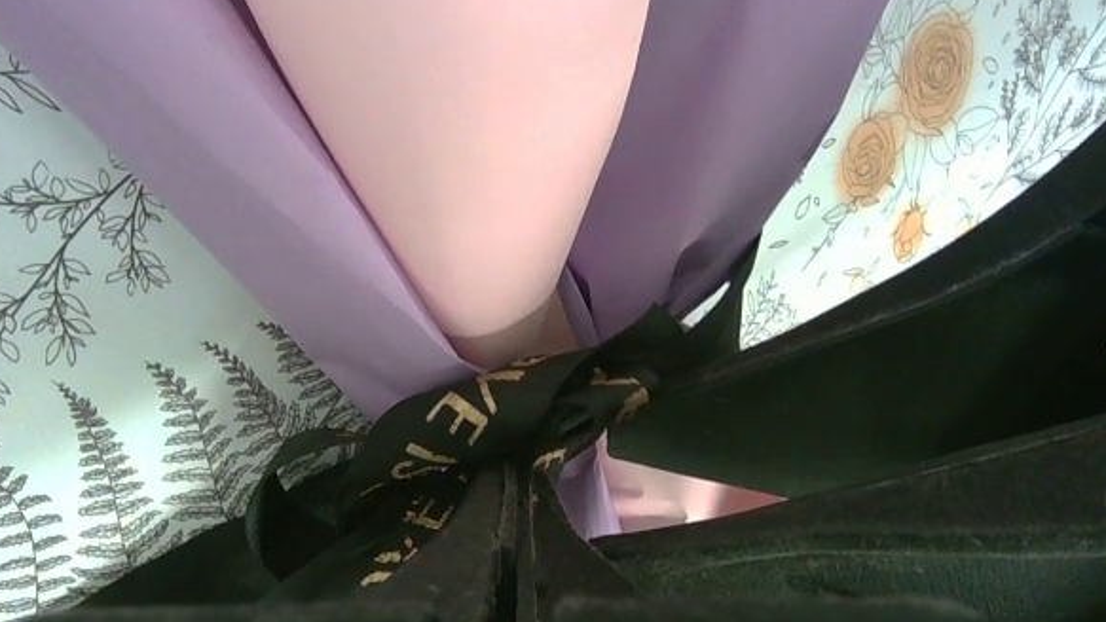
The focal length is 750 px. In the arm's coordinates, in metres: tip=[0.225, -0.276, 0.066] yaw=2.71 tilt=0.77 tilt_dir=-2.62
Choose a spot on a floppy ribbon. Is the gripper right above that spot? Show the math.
Floppy ribbon: pixel (452, 439)
Going straight down, the gripper lands at: (516, 480)
Error right in the image ≈ -0.014 m
Error up in the image ≈ 0.012 m
Image right, in the arm's axes = (cos(yaw), sin(yaw)) = (cos(2.71), sin(2.71)) = (-0.908, 0.418)
Image up, in the arm's axes = (-sin(yaw), cos(yaw)) = (-0.418, -0.908)
Move = error right * image right + error up * image up = -0.014 * (-0.908, 0.418) + 0.012 * (-0.418, -0.908) = (0.008, -0.017) m
Target = tip + move = (0.225, -0.276) + (0.008, -0.017) = (0.233, -0.293) m
Distance to move = sqrt(0.008^2 + (-0.017)^2) = 0.019 m
Lined up (within 0.02 m)? 0.019 < 0.02, so yes
